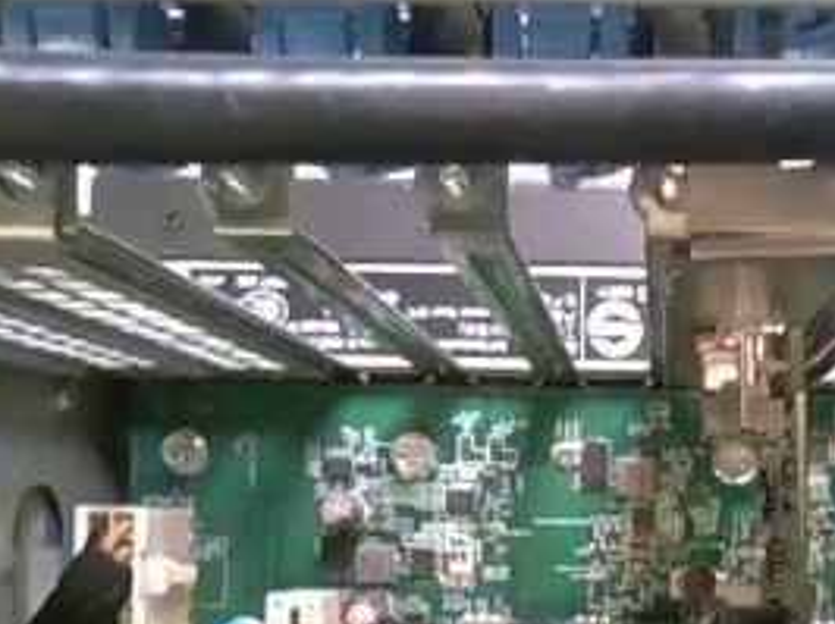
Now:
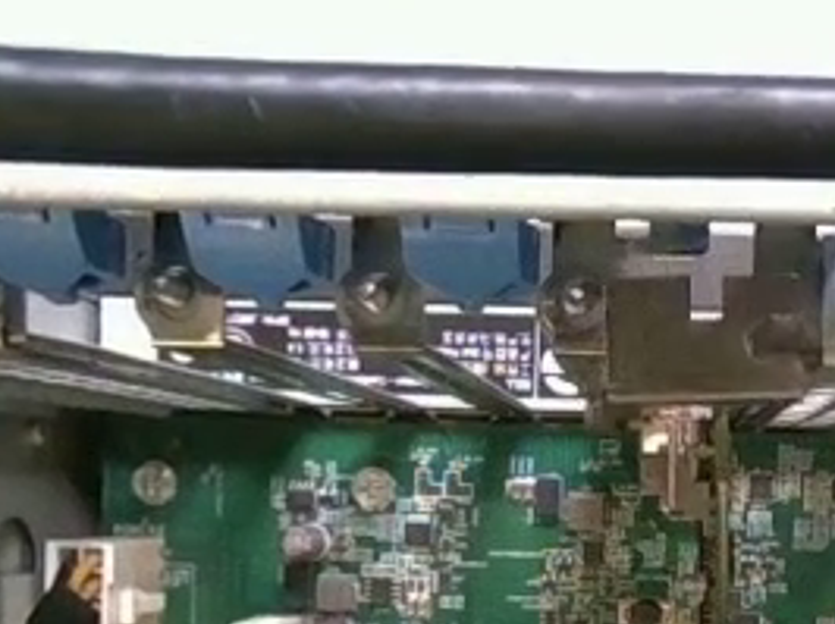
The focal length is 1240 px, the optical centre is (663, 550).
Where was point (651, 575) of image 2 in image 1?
[704, 542]
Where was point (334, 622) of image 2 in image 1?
[373, 594]
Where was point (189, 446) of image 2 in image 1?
[220, 414]
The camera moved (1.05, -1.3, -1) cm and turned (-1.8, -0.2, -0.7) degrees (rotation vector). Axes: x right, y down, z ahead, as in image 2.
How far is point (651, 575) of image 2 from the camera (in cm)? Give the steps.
Match in image 1: (704, 542)
Lens distortion: small
With the camera's turn undone = (704, 542) rotated by (1.8, 0.2, 0.7) degrees = (709, 504)
Parallax in y = 504 - 575 = -71 px
Pixels from centre = 504 - 550 = -46 px
Depth = (focal length * move down - pixels from centre * move ahead) / parallax = (1240 * (-1.3) - (-46) * (-1)) / (-71) = (-1612 - 46) / (-71) = -1658 / (-71) = 23.4 cm
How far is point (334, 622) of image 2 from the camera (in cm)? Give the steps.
Match in image 1: (373, 594)
Lens distortion: small
With the camera's turn undone = (373, 594) rotated by (1.8, 0.2, 0.7) degrees = (377, 551)
Parallax in y = 551 - 622 = -71 px
Pixels from centre = 551 - 550 = 1 px
Depth = (focal length * move down - pixels from centre * move ahead) / parallax = (1240 * (-1.3) - 1 * (-1)) / (-71) = (-1612 - (-1)) / (-71) = -1611 / (-71) = 22.7 cm
